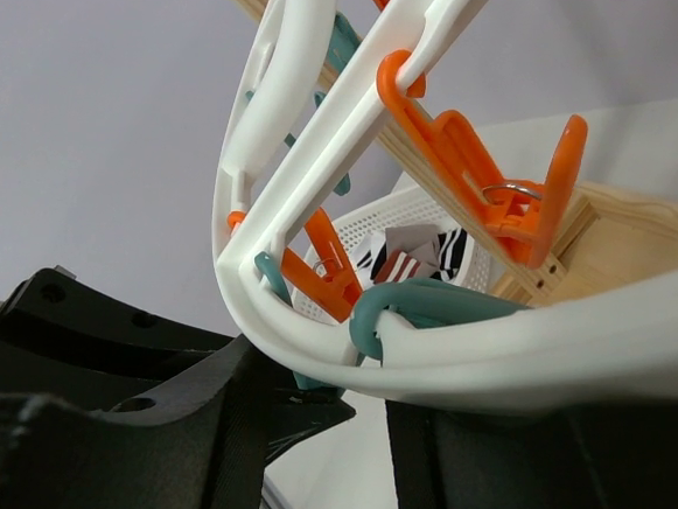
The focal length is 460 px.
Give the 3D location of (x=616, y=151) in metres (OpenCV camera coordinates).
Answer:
(0.356, -0.132, 0.587)

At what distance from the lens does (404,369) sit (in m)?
0.074

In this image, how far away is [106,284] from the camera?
0.718m

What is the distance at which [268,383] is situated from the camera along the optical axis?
0.117 metres

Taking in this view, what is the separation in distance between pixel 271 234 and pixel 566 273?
497 mm

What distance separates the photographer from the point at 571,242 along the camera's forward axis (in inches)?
21.56

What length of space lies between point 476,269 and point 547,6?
324 mm

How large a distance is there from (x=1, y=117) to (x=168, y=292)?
343mm

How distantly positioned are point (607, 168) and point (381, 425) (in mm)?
448

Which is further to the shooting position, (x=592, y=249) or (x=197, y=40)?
(x=197, y=40)

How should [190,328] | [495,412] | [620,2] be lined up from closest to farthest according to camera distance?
[495,412], [190,328], [620,2]

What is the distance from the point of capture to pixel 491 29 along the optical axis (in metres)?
0.621

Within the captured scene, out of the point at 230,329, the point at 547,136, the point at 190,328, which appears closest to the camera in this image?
the point at 190,328

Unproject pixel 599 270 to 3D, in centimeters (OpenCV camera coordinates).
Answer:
(29.2, 1.8, 51.1)

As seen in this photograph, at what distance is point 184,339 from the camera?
0.575 ft

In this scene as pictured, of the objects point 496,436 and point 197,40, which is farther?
point 197,40

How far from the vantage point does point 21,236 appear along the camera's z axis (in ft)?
2.138

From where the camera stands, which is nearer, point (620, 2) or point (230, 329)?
point (620, 2)

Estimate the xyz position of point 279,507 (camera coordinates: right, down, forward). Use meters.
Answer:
(-0.090, 0.383, 0.676)

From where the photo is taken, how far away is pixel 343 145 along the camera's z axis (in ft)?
0.400

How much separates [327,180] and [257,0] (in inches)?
9.81

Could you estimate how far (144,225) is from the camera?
2.419ft

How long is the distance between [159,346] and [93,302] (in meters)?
0.031
